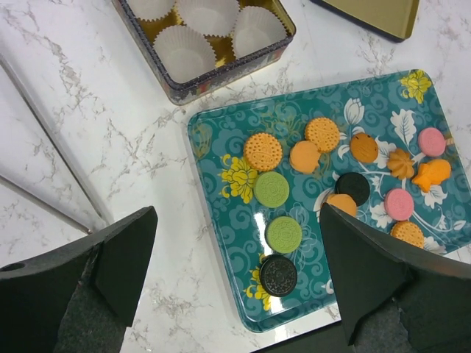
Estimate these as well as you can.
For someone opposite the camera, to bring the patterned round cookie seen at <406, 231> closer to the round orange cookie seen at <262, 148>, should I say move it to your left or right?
right
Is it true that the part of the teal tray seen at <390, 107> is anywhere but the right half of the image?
no
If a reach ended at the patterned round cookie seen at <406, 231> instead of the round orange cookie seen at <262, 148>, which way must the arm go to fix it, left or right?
left
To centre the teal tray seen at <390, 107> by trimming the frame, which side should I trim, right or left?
left
